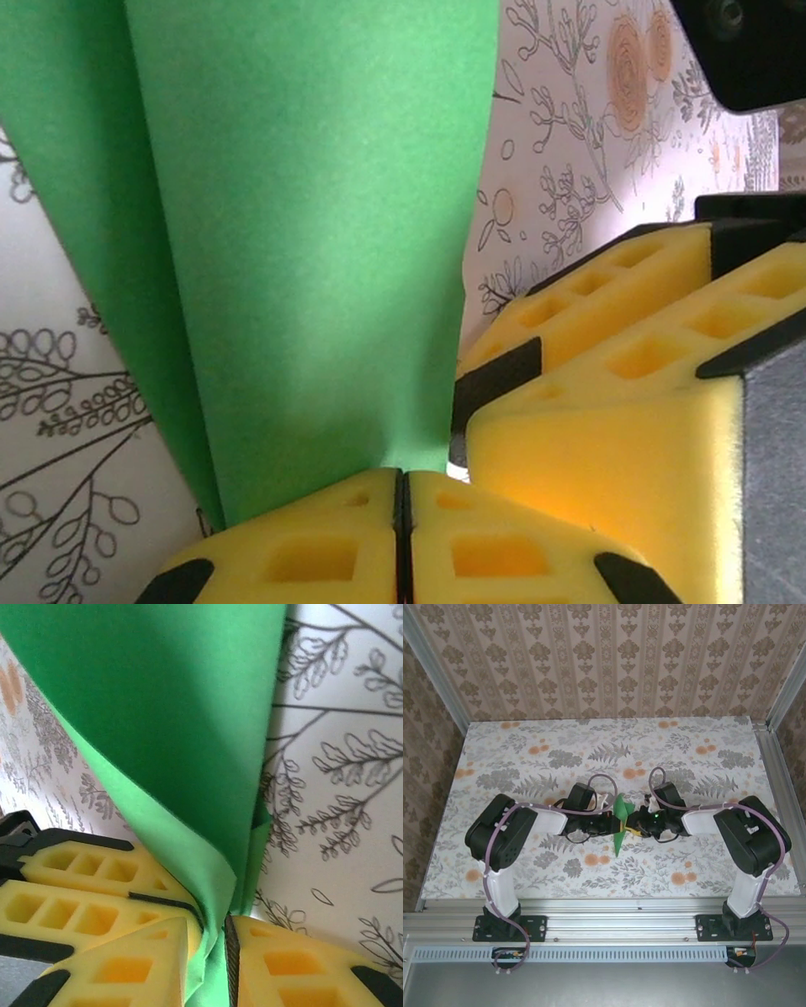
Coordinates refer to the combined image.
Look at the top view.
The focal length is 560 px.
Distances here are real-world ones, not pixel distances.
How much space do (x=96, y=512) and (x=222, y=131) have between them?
47mm

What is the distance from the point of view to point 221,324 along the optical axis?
0.222 ft

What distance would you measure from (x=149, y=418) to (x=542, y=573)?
0.051m

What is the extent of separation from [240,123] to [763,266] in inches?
3.26

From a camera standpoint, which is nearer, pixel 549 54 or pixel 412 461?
pixel 412 461

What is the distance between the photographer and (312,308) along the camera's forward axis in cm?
7.1

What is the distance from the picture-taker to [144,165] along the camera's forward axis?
67 millimetres

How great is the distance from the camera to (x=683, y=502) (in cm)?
7.4

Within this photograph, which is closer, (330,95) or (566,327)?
(330,95)

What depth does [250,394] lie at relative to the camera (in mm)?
71

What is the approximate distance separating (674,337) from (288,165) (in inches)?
2.40

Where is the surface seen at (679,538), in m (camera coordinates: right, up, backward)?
(0.037, -0.031, -0.075)

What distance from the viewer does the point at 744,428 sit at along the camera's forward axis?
0.231 feet

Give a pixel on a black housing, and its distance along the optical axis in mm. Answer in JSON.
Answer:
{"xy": [755, 15], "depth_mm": 110}

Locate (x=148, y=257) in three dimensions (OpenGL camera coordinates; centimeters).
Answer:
(-3.1, 0.5, -6.8)

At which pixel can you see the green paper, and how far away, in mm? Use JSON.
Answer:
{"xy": [299, 201], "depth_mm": 66}

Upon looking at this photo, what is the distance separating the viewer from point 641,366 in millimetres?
89

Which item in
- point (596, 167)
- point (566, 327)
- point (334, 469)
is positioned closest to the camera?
point (334, 469)

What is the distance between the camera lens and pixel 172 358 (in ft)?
0.235
